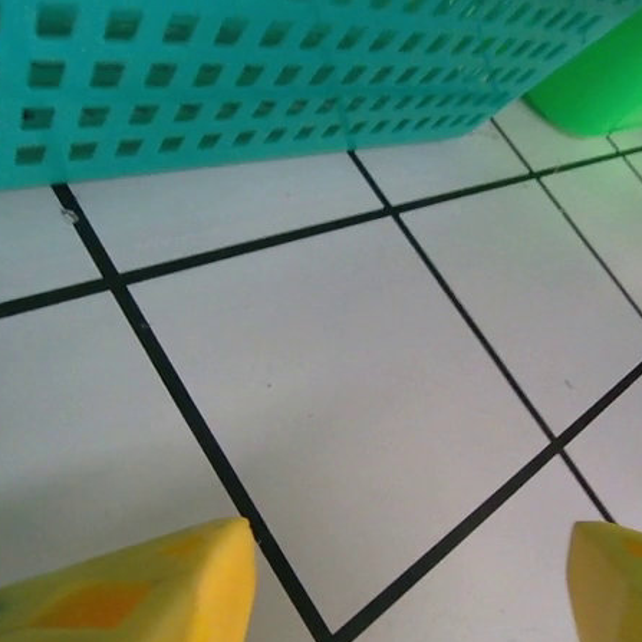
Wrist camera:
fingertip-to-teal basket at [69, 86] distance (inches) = 4.2
